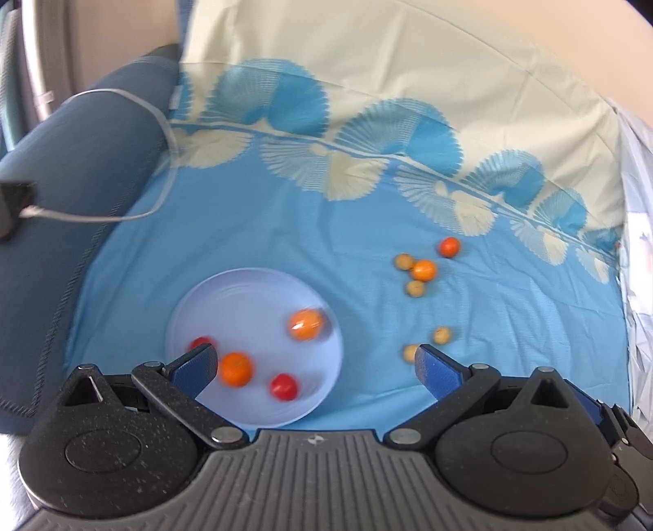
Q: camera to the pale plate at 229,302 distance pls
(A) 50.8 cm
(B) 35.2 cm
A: B
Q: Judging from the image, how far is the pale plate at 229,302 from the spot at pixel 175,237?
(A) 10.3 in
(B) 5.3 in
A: B
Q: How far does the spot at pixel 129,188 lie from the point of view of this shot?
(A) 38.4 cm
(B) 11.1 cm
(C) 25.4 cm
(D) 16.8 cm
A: A
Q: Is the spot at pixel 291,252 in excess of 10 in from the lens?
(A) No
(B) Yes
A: B
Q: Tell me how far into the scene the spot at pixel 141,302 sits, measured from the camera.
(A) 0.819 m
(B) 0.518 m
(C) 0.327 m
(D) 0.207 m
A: C
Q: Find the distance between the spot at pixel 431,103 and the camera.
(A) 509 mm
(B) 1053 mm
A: A
